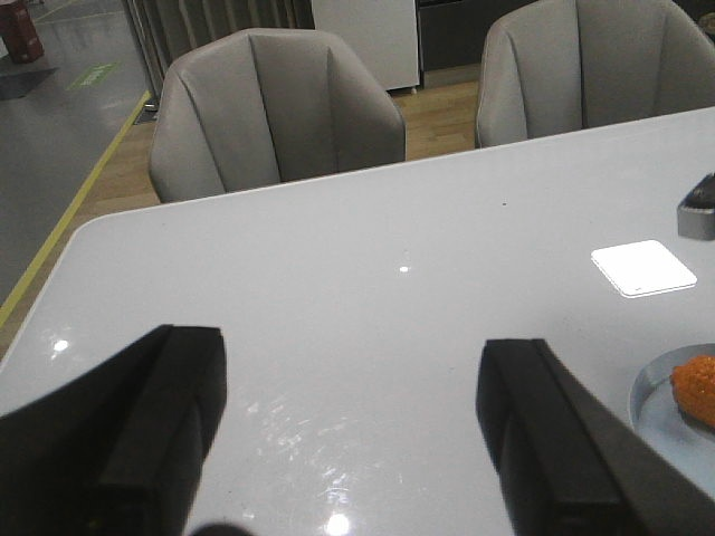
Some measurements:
- What's the depth to the spot at pixel [163, 188]? Roughly is fine. Say it as you would aloud.
- thirty-nine inches
- quick check: the spot at pixel [17, 363] or the spot at pixel [111, 285] closer to cam?
- the spot at pixel [17, 363]
- What depth would a depth sensor at the camera report for the spot at pixel [661, 250]? Roughly is fine. Say it as you would aloud.
- twenty-four inches
